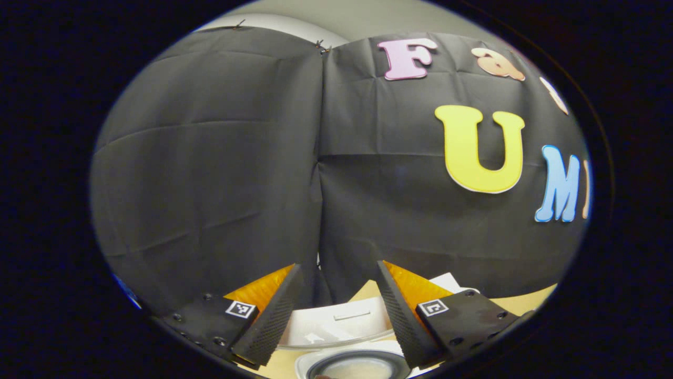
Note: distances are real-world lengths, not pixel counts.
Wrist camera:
From point column 237, row 112 to point column 271, row 135 it is 178 millimeters.
Measured point to point, point column 224, row 277 and point column 221, row 265 are 68 millimeters apart.
Of point column 298, row 198 and point column 205, row 198, the lower depth value goes to point column 205, row 198.
The 3D distance between point column 401, row 117 and point column 298, row 198 comes to 583 millimeters.
Point column 224, row 277 is at a depth of 471 millimeters.
Point column 221, row 265 sits 468 millimeters from the camera.
In camera coordinates, point column 237, row 112 has a depth of 482 millimeters.
